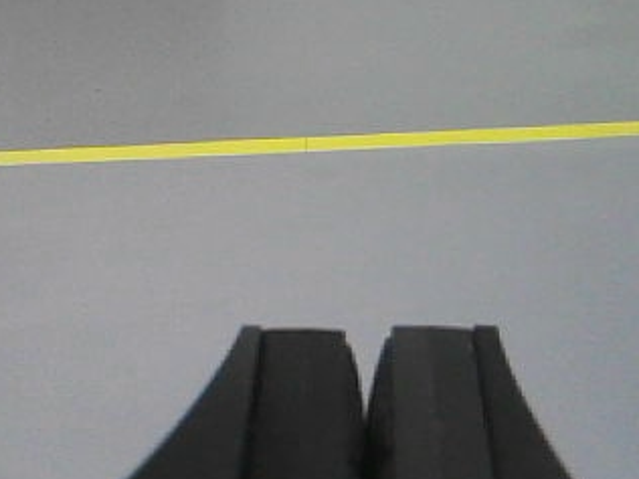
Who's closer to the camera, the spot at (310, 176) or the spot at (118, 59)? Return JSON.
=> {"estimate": "spot at (310, 176)"}
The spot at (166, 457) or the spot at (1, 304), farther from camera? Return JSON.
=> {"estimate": "spot at (1, 304)"}
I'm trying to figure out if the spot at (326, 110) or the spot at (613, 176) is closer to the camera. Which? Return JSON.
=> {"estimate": "spot at (613, 176)"}
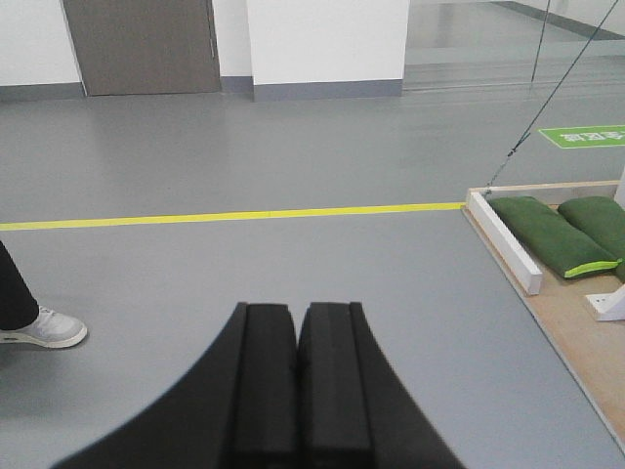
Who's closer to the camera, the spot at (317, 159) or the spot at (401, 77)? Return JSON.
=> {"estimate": "spot at (317, 159)"}
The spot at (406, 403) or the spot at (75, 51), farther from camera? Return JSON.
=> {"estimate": "spot at (75, 51)"}
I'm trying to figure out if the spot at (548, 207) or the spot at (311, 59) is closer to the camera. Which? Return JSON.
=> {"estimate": "spot at (548, 207)"}
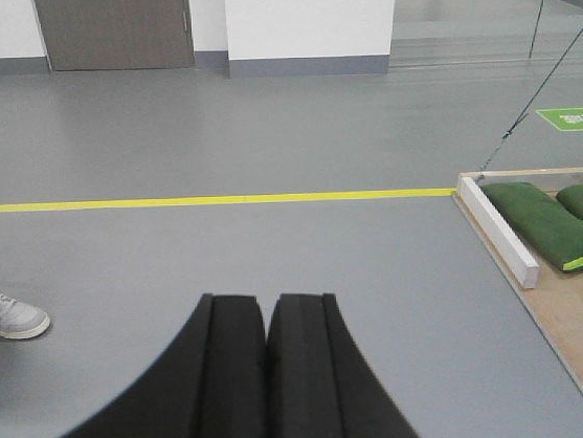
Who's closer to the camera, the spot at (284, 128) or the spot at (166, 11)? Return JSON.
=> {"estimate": "spot at (284, 128)"}
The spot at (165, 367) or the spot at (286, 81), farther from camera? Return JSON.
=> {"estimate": "spot at (286, 81)"}
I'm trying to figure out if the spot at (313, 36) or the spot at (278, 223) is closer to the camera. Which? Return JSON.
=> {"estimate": "spot at (278, 223)"}
